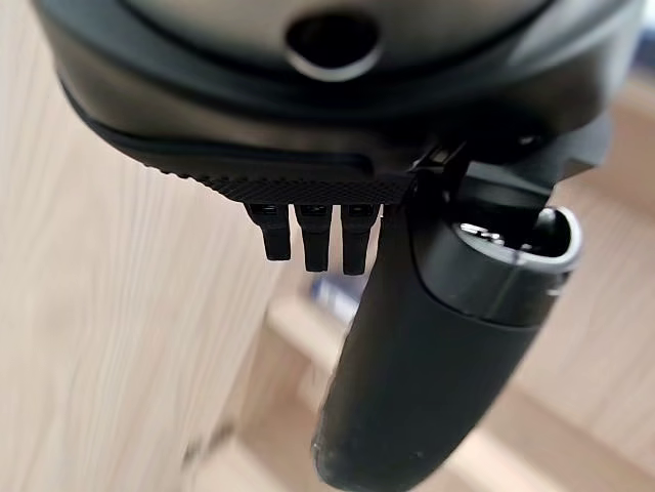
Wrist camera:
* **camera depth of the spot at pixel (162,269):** 295 mm
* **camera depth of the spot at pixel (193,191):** 276 mm
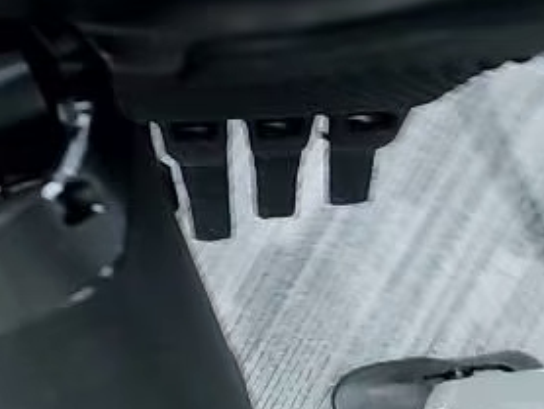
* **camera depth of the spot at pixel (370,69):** 65 mm
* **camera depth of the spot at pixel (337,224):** 586 mm
